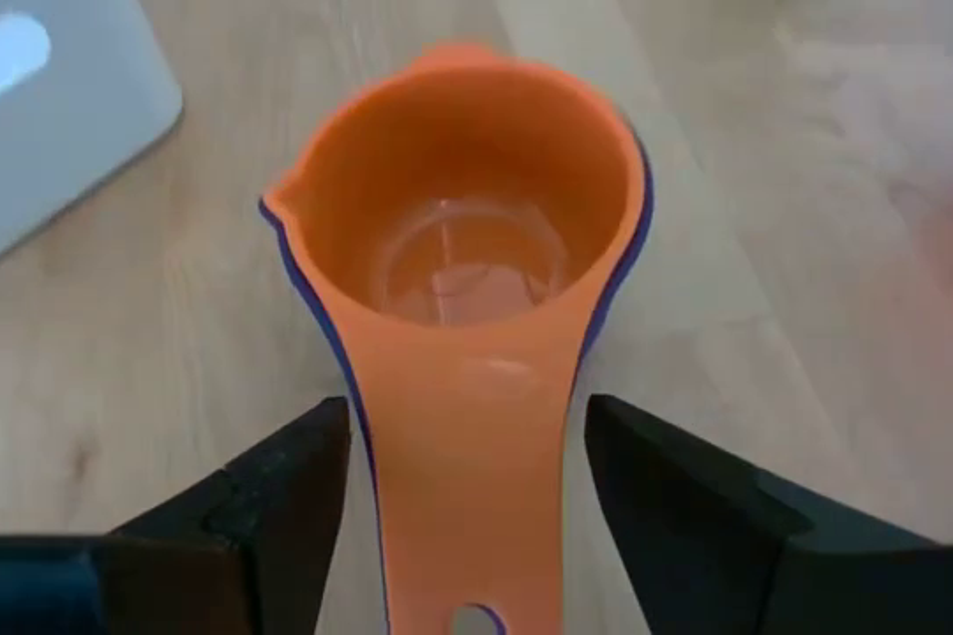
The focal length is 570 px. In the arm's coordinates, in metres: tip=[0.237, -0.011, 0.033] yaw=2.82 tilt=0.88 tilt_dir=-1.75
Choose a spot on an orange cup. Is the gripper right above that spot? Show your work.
Orange cup: pixel (465, 249)
Spot straight below the gripper: (466, 422)
Offset right in the picture ≈ 0.000 m
Offset up in the picture ≈ 0.063 m
Picture right, in the arm's axes = (cos(yaw), sin(yaw)) = (cos(2.82), sin(2.82)) = (-0.949, 0.316)
Picture up, in the arm's axes = (-sin(yaw), cos(yaw)) = (-0.316, -0.949)
Move = offset right · picture right + offset up · picture up = 0.000 · (-0.949, 0.316) + 0.063 · (-0.316, -0.949) = (-0.020, -0.060) m
Goal = tip + move = (0.237, -0.011) + (-0.020, -0.060) = (0.217, -0.071) m
Distance to move = √((-0.020)² + (-0.060)²) = 0.063 m
Lined up (within 0.02 m)? 0.063 ≥ 0.02, so no
